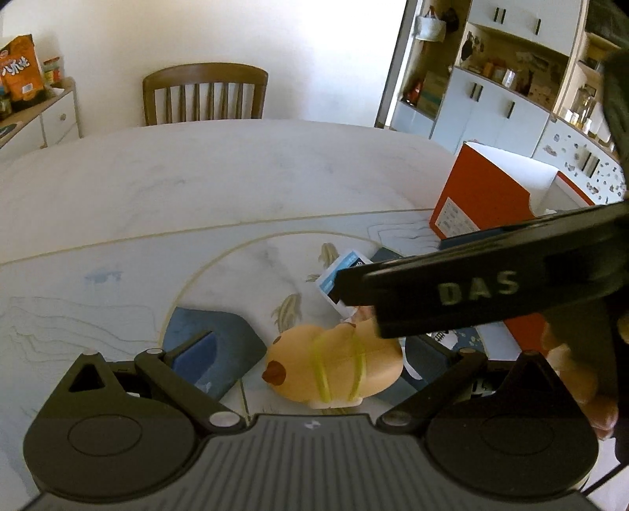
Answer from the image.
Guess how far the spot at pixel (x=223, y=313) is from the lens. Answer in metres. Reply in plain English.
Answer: The distance from the camera to the spot at pixel (x=223, y=313) is 0.202m.
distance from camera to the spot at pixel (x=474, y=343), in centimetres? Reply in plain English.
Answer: The depth of the spot at pixel (x=474, y=343) is 21.6cm.
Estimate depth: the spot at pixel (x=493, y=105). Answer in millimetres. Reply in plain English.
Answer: The spot at pixel (x=493, y=105) lies at roughly 1696mm from the camera.
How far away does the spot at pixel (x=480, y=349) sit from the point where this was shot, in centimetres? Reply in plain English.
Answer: The z-distance from the camera to the spot at pixel (x=480, y=349) is 21.3cm.
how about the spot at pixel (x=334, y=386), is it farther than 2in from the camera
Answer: yes
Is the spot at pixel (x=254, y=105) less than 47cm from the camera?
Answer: no
